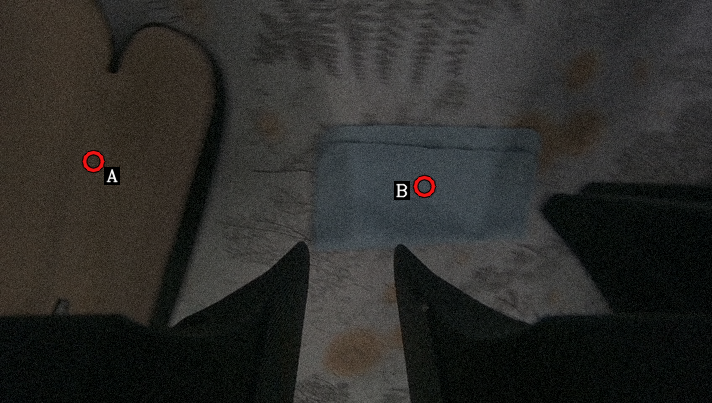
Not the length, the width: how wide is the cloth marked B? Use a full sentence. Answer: Measured across, the cloth marked B comes to 7.3 centimeters.
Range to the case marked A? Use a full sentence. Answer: The case marked A is at a depth of 15.9 centimeters.
